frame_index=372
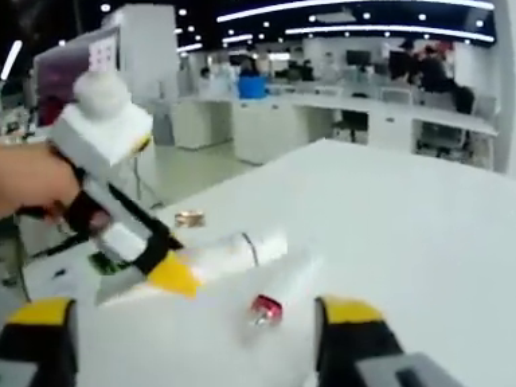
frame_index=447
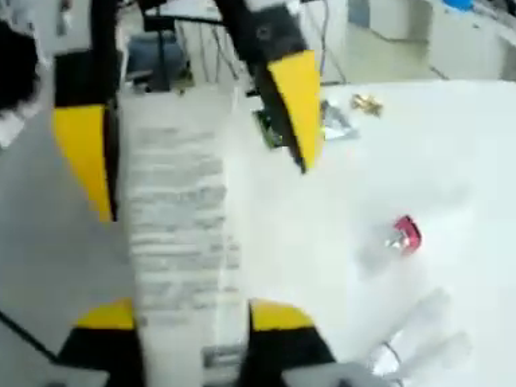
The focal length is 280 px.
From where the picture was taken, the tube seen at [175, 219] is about 8 cm away.
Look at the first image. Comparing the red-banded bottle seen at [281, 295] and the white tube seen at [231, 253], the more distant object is the red-banded bottle.
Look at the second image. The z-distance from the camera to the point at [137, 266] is 8 cm.
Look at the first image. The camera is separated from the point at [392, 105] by 261 cm.
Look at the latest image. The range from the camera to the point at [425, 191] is 34 cm.
